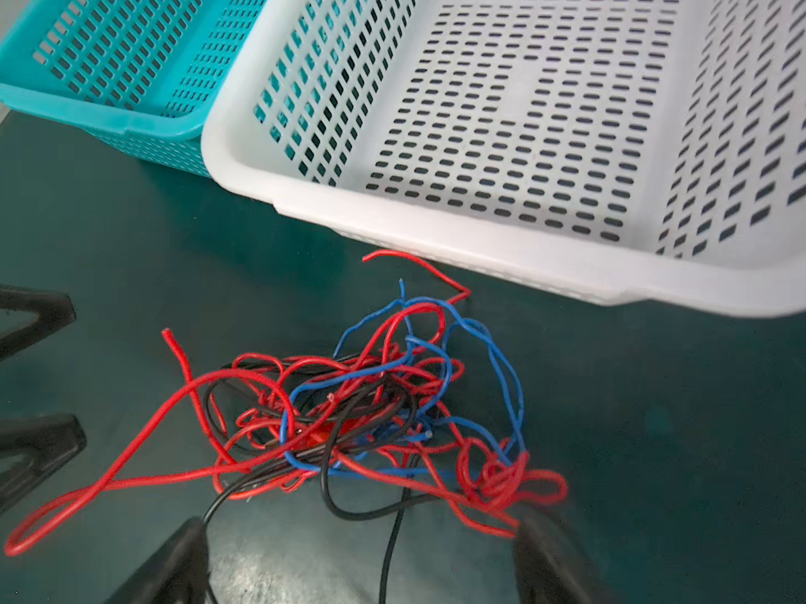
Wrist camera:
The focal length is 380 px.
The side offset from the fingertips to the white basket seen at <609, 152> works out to 6.3 in right.
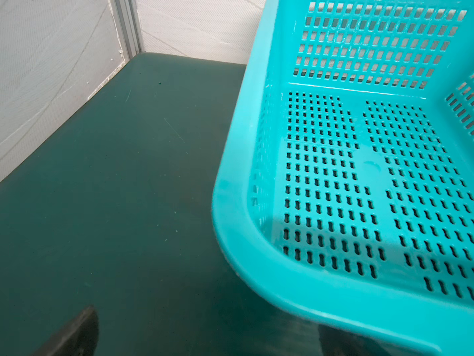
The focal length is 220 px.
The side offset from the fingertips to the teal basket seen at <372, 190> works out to 6.2 in right.
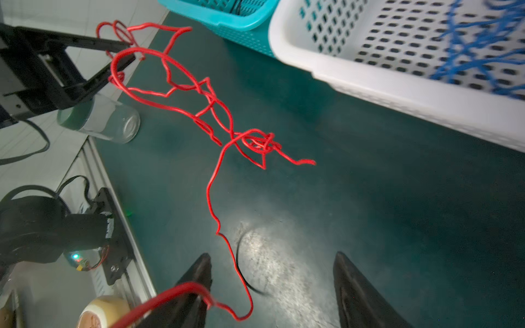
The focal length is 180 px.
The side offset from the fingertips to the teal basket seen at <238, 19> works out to 1.3 in left.
